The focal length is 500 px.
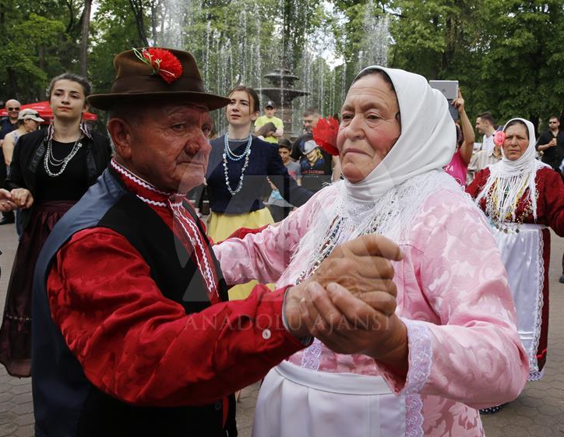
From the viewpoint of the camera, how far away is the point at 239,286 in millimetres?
4207

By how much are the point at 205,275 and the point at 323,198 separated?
0.61 meters

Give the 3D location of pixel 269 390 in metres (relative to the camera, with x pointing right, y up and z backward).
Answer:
(-0.04, -0.59, -1.74)

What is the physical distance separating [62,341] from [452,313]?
43.7 inches

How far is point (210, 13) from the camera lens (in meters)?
27.4

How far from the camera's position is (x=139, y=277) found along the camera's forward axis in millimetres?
1239

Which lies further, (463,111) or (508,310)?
(463,111)

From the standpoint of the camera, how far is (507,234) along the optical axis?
4.58 meters

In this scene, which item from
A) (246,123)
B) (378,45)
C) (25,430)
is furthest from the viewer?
(378,45)

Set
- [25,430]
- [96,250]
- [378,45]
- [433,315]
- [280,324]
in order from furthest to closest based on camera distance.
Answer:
1. [378,45]
2. [25,430]
3. [433,315]
4. [96,250]
5. [280,324]

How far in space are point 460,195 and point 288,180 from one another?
8.77ft

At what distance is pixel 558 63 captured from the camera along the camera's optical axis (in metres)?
23.7

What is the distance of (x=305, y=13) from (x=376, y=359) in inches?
1258

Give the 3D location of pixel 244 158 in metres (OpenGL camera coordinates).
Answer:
(-0.33, 0.53, -4.45)

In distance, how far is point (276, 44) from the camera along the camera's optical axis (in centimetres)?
3006

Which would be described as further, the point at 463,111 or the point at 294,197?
the point at 463,111

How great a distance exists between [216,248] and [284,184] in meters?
2.18

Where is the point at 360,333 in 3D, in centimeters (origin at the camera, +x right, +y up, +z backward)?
(15, -22, -99)

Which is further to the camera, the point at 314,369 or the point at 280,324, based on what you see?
the point at 314,369

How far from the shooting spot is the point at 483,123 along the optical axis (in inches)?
394

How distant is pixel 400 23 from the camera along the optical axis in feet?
85.9

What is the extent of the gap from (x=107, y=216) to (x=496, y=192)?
4083 millimetres

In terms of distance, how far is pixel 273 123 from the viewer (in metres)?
10.1
